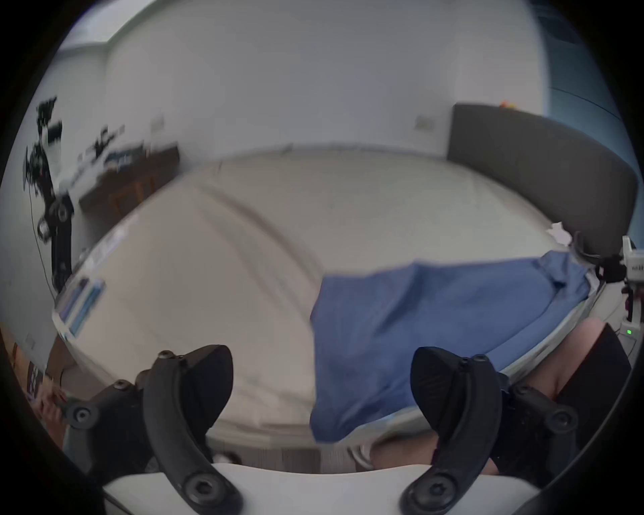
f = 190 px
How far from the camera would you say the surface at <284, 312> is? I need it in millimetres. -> 248mm
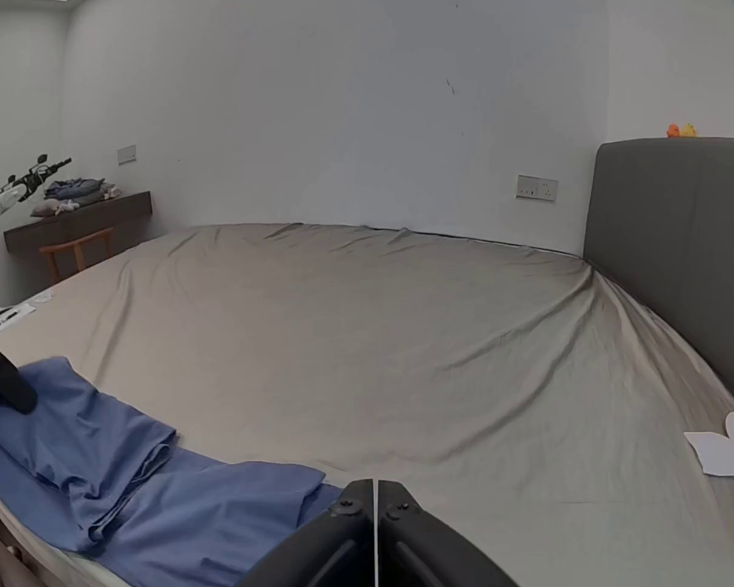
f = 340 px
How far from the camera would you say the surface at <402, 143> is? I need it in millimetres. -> 1379mm
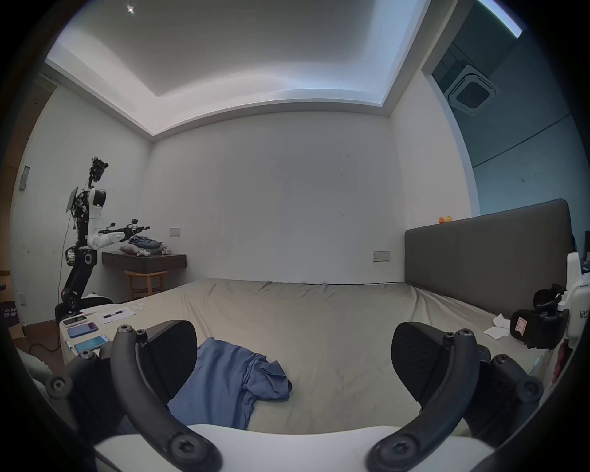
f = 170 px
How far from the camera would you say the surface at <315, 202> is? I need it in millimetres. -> 1597mm
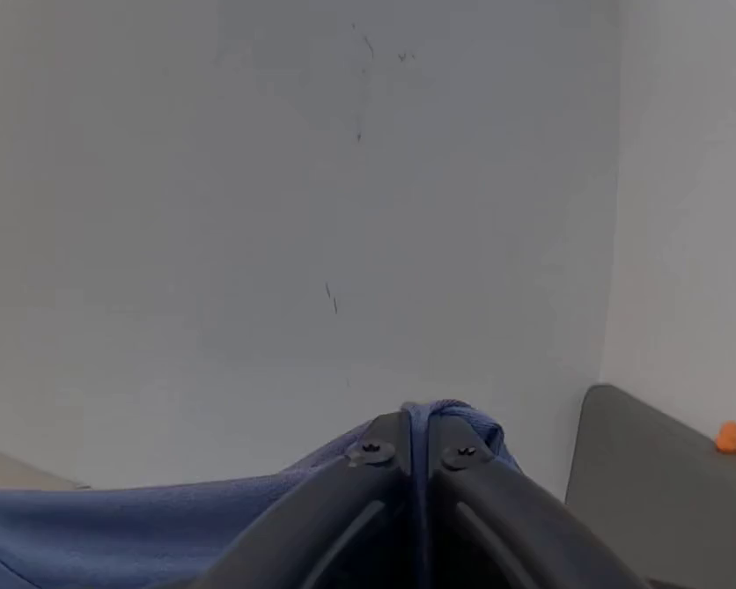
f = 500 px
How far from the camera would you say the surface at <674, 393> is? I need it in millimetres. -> 839mm
